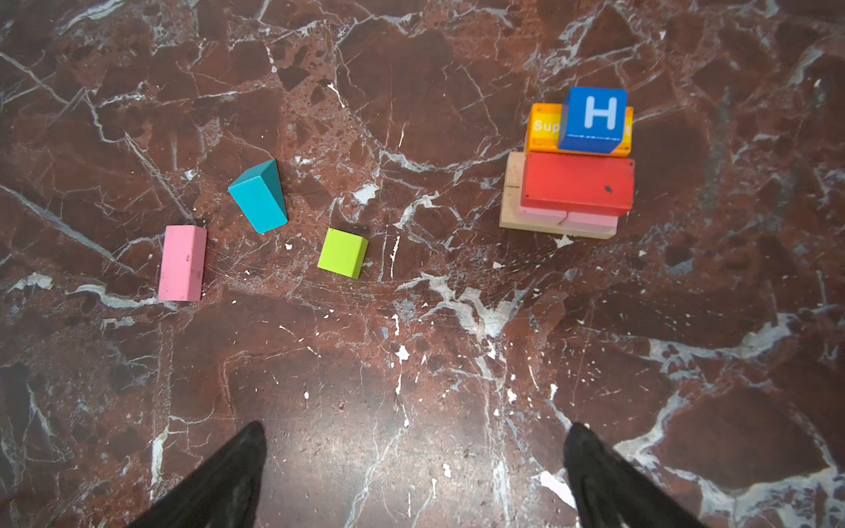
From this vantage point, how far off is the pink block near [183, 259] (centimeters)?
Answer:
about 25.1 centimeters
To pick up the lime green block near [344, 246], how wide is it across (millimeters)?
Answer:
about 33 millimeters
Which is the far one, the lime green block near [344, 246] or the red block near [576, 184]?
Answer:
the lime green block
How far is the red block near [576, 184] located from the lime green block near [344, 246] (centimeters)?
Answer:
about 16.2 centimeters
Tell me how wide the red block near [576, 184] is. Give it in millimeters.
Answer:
about 31 millimeters
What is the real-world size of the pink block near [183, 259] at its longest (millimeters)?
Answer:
about 59 millimeters
